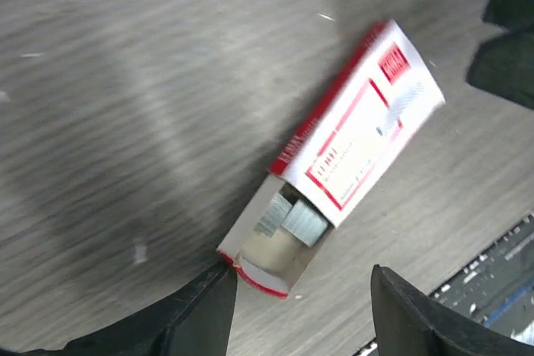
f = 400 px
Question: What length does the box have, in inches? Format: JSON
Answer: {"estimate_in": 4.2}

